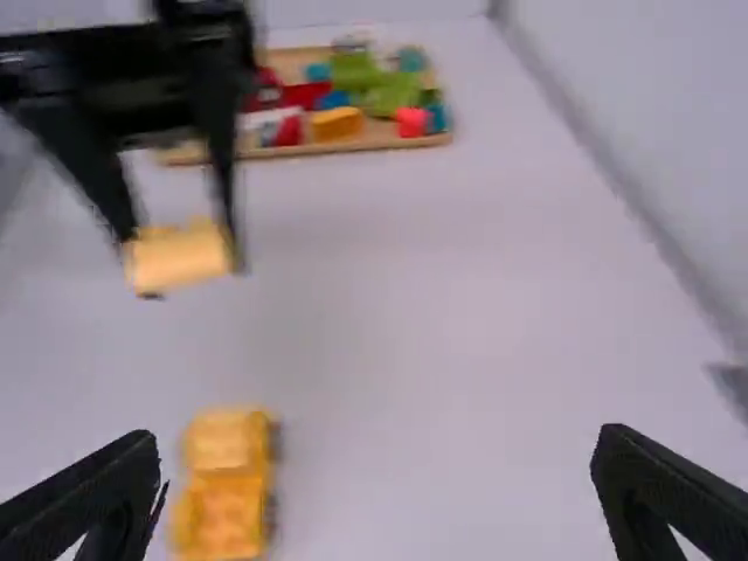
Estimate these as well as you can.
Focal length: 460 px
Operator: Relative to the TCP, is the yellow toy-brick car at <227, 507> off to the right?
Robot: no
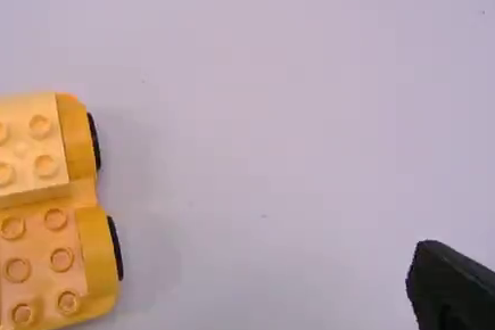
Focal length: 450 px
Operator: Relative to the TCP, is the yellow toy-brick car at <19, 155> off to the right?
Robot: no
